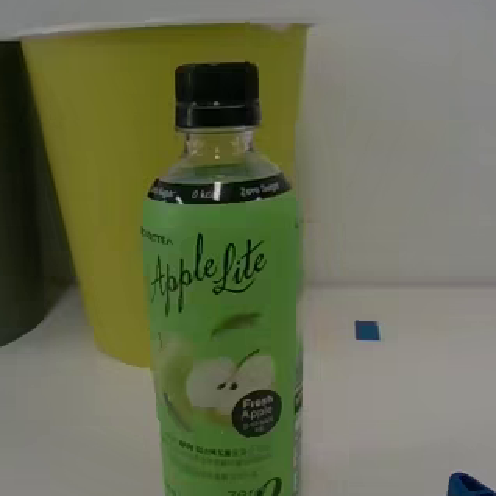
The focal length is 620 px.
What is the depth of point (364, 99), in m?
0.524
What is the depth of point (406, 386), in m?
0.413
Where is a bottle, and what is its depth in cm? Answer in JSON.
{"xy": [223, 242], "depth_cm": 20.9}
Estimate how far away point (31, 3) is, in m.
0.528
